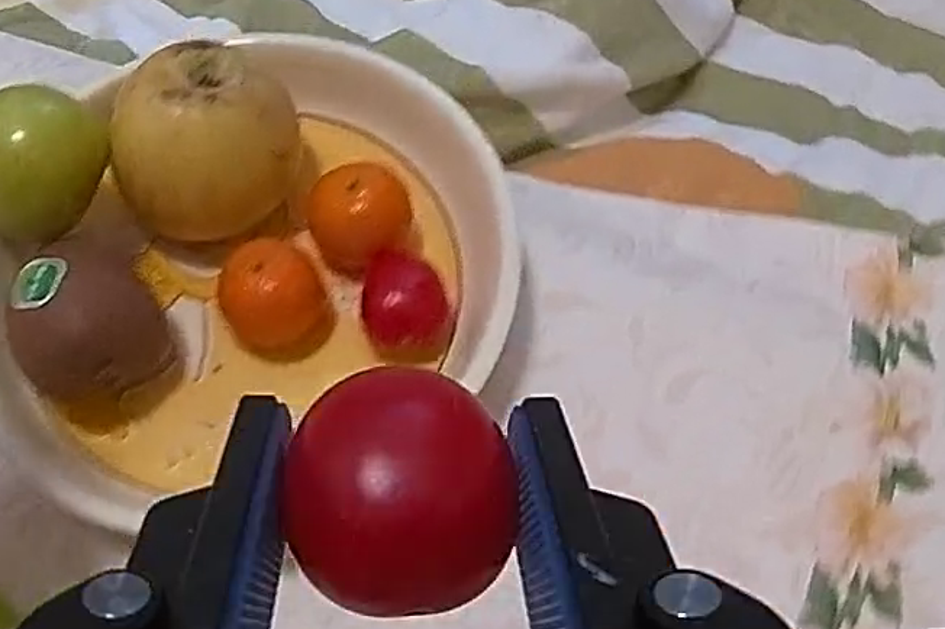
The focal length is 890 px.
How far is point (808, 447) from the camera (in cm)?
27.5
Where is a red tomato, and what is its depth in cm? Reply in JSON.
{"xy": [400, 490], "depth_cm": 10.4}
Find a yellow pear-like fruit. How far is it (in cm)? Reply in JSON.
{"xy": [205, 150], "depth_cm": 29.4}
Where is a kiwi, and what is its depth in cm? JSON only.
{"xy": [89, 326], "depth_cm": 26.9}
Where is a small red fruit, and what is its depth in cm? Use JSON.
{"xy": [403, 299], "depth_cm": 28.7}
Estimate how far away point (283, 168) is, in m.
0.31
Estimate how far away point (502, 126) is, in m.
0.56
